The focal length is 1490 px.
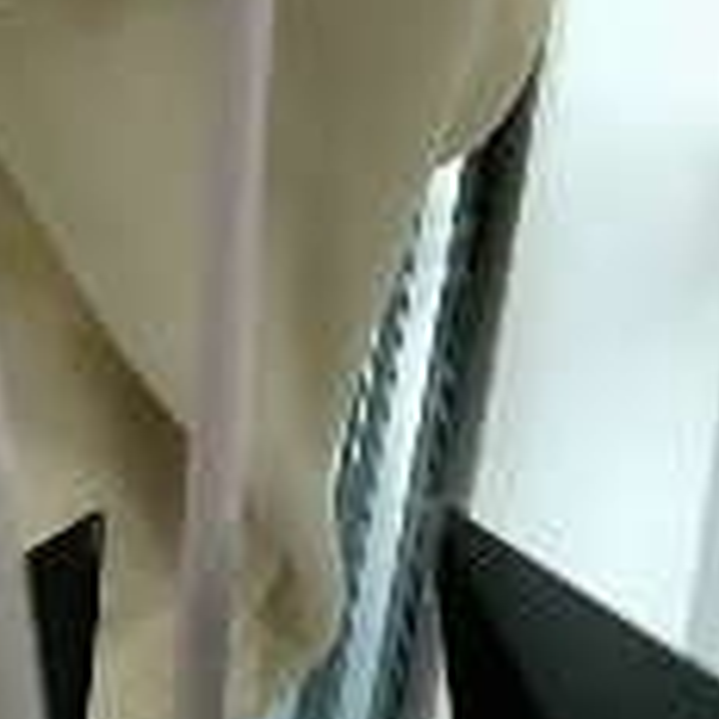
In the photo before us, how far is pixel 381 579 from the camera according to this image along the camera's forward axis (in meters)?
0.317

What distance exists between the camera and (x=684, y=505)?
34.6 cm

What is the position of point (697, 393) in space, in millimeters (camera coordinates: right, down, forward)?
(77, 8, 348)

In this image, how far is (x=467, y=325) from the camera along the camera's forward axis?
327 millimetres

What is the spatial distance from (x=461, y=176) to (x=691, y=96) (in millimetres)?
61

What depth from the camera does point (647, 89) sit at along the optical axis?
0.346 m

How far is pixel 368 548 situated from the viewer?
0.316m

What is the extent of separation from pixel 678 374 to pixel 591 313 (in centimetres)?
2.6

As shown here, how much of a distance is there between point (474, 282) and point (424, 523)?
0.176 ft

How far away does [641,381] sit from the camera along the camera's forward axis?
1.123 feet

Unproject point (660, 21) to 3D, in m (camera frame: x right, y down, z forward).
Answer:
(0.069, -0.078, 0.348)

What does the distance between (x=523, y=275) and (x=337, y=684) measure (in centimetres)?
9.7

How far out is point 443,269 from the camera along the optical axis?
32.6 cm

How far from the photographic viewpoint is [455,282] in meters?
0.327

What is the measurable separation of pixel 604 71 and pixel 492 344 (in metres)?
0.068

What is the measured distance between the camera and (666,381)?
34.5cm

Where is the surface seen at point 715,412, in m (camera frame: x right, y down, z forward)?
(0.081, 0.012, 0.350)
